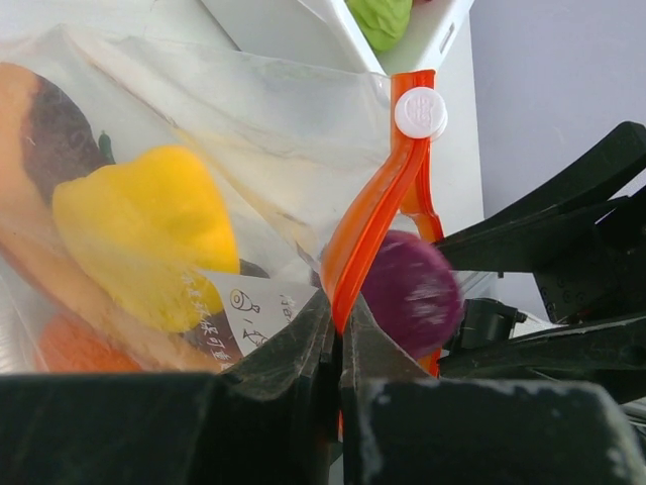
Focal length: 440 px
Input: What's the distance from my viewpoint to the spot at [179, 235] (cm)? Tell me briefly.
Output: The depth at the spot at [179, 235] is 25.4 cm.
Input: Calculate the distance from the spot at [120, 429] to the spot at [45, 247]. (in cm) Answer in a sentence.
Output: The distance from the spot at [120, 429] to the spot at [45, 247] is 28.1 cm.
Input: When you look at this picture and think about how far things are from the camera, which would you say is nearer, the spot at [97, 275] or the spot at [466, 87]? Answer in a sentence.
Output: Checking the spot at [97, 275] against the spot at [466, 87], the one with less depth is the spot at [97, 275].
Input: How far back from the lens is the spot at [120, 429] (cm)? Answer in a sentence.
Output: Along the camera's viewing axis, the spot at [120, 429] is 3.3 cm out.
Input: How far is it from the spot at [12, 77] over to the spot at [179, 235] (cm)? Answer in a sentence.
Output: The distance separating the spot at [12, 77] and the spot at [179, 235] is roughly 14.3 cm.
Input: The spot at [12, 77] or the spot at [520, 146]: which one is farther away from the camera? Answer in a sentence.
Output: Checking the spot at [12, 77] against the spot at [520, 146], the farther from the camera turns out to be the spot at [520, 146].
